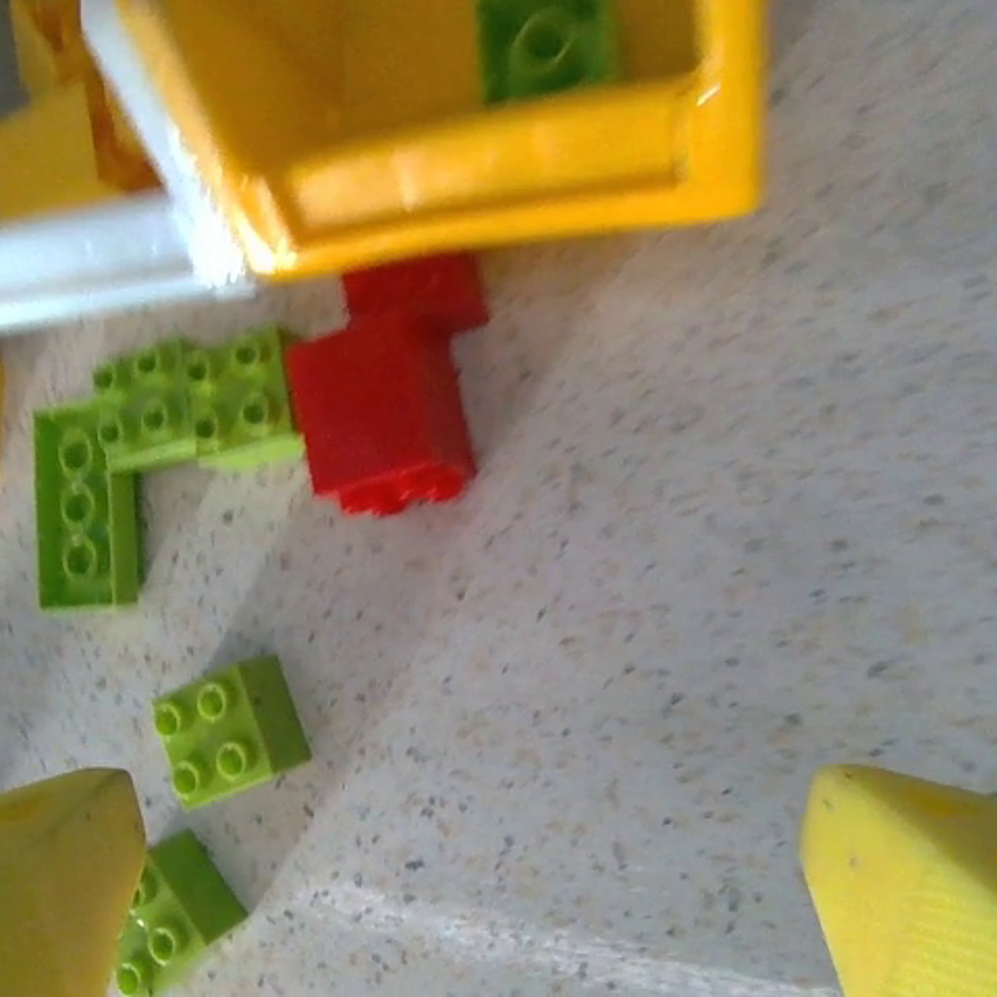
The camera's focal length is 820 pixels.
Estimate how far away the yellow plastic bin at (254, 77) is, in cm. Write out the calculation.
Physical span: about 12.5 cm
Edge pixels: (163, 139), (761, 139)
Span in pixels = 761 - 163 = 598 px
Depth = focal length * physical span / span in pixels = 820 * 12.5 / 598 = 17.1 cm
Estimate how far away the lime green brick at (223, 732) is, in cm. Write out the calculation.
Physical span: about 3.6 cm
Edge pixels: (166, 753), (293, 708)
Span in pixels = sqrt((293 - 166)^2 + (753 - 708)^2) = 135 px
Depth = focal length * physical span / span in pixels = 820 * 3.6 / 135 = 21.9 cm
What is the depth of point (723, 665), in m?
0.19
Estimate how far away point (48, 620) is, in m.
0.26
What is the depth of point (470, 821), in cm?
20.8
